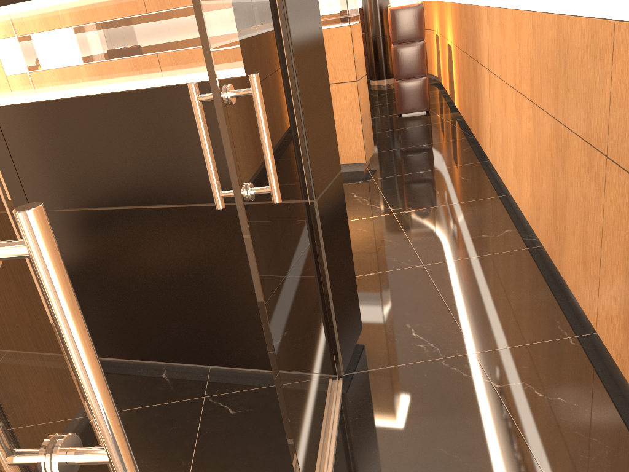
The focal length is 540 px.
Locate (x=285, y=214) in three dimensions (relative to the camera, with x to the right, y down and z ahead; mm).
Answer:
(-93, -71, 1772)

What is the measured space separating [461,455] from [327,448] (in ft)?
1.69

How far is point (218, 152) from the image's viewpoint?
2263 mm

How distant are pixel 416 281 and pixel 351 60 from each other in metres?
2.72

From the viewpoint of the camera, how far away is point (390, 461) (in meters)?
2.12

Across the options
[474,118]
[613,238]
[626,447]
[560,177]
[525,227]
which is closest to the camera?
[626,447]

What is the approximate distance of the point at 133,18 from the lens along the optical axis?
214 centimetres

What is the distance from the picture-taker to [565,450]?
6.70 feet

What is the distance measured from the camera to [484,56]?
4850 mm

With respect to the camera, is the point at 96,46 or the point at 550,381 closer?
the point at 96,46

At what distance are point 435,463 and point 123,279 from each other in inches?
66.4

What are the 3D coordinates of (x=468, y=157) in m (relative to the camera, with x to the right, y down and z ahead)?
(1.60, -0.82, 5.65)

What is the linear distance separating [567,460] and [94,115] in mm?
2352

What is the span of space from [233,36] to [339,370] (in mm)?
1669

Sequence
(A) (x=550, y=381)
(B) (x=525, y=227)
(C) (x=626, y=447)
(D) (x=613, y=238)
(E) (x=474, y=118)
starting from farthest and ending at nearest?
(E) (x=474, y=118), (B) (x=525, y=227), (A) (x=550, y=381), (D) (x=613, y=238), (C) (x=626, y=447)

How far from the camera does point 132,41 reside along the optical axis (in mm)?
2179

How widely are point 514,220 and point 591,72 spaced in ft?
6.15

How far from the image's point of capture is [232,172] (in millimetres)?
1291

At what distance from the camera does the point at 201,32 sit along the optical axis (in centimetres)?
117

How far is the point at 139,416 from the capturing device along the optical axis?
259 centimetres

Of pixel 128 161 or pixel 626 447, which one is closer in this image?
pixel 626 447

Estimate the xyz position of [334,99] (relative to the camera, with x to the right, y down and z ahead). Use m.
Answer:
(0.20, -1.37, 5.47)

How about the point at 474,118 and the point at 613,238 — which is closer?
the point at 613,238
